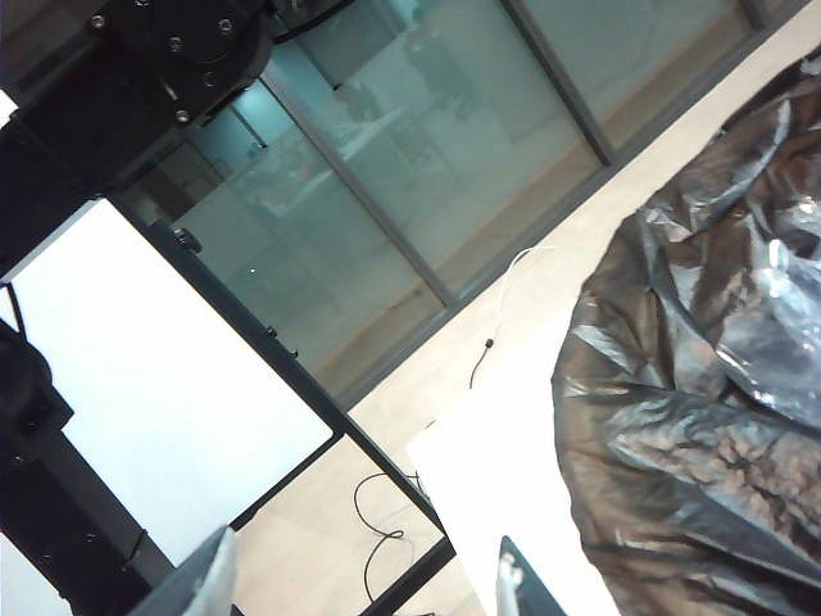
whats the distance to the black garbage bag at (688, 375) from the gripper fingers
9.2 cm
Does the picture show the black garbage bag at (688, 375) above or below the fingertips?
above
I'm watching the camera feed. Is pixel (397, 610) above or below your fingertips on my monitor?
below
